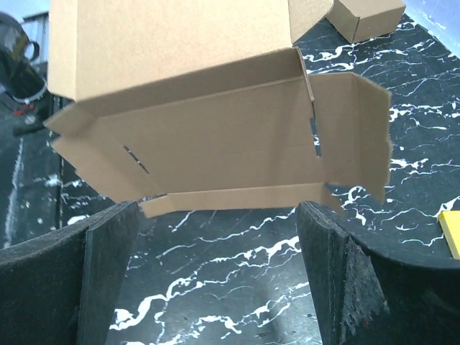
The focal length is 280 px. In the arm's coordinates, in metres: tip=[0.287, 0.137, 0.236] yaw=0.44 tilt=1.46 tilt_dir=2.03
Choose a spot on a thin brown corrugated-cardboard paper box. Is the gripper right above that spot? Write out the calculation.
Thin brown corrugated-cardboard paper box: at (195, 97)
Spot straight below the gripper: (238, 291)
Offset right in the picture ≈ -0.021 m
Offset up in the picture ≈ 0.111 m
Picture right, in the arm's axes = (cos(yaw), sin(yaw)) = (cos(0.44), sin(0.44)) = (0.905, 0.426)
Picture up, in the arm's axes = (-sin(yaw), cos(yaw)) = (-0.426, 0.905)
Move = offset right × picture right + offset up × picture up = -0.021 × (0.905, 0.426) + 0.111 × (-0.426, 0.905) = (-0.066, 0.092) m
New position = tip + move = (0.287, 0.137) + (-0.066, 0.092) = (0.221, 0.229) m
Length of the move = √((-0.066)² + 0.092²) = 0.113 m
Lined up (within 0.02 m)? 0.113 ≥ 0.02, so no
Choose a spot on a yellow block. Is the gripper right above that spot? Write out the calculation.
Yellow block: at (449, 218)
Spot straight below the gripper: (238, 291)
Offset right in the picture ≈ 0.258 m
Offset up in the picture ≈ 0.070 m
Picture right, in the arm's axes = (cos(yaw), sin(yaw)) = (cos(0.44), sin(0.44)) = (0.905, 0.426)
Picture up, in the arm's axes = (-sin(yaw), cos(yaw)) = (-0.426, 0.905)
Move = offset right × picture right + offset up × picture up = 0.258 × (0.905, 0.426) + 0.070 × (-0.426, 0.905) = (0.204, 0.173) m
New position = tip + move = (0.287, 0.137) + (0.204, 0.173) = (0.491, 0.310) m
Length of the move = √(0.204² + 0.173²) = 0.267 m
Lined up (within 0.02 m)? 0.267 ≥ 0.02, so no
